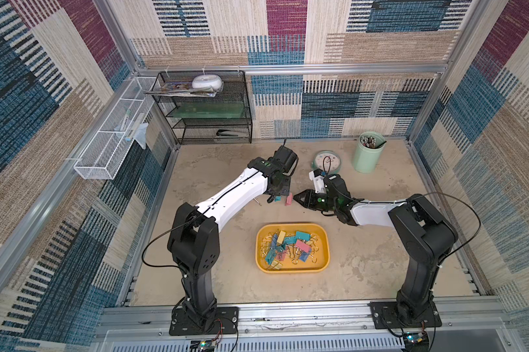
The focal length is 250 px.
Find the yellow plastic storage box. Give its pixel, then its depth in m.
(280, 248), 0.837 m
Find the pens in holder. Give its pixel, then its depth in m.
(370, 142), 0.977 m
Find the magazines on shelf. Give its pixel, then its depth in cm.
(171, 89), 92.8 cm
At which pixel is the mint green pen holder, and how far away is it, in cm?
(366, 160), 105.3 cm
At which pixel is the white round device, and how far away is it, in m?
(206, 81), 0.918 m
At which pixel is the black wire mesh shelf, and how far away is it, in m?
(213, 106), 1.074 m
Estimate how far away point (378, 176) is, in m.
1.098
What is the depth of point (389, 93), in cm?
108.0
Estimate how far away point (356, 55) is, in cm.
94.4
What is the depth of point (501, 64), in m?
0.746
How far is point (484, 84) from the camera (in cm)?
81.0
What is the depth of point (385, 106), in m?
1.135
